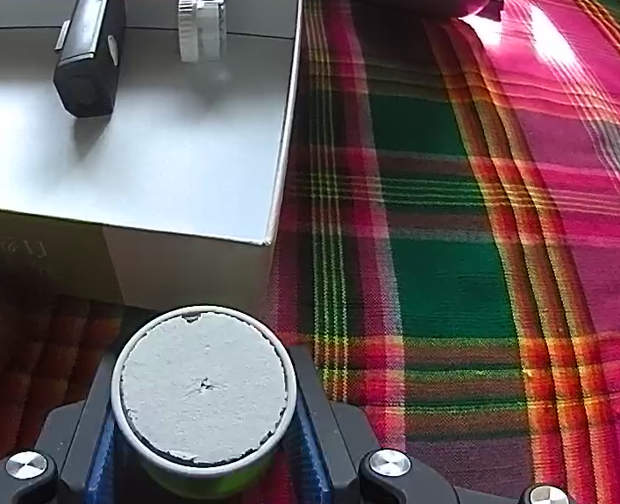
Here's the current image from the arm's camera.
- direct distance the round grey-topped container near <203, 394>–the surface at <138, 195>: 9.1cm
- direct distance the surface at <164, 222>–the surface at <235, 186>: 2.6cm
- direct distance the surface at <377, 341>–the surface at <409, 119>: 10.0cm
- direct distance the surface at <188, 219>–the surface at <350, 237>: 5.0cm
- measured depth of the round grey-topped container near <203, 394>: 9.4cm
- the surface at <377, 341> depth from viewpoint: 14.5cm
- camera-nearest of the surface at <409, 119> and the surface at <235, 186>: The surface at <235, 186>
